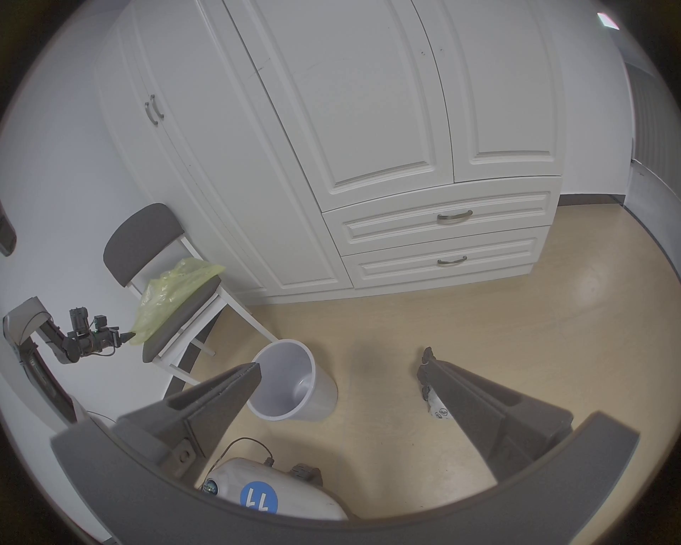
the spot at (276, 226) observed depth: 24.3 in
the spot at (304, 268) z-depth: 29.5 in
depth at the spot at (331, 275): 29.9 in
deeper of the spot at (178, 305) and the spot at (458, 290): the spot at (458, 290)
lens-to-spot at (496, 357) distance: 18.0 in
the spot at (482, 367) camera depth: 18.0 in
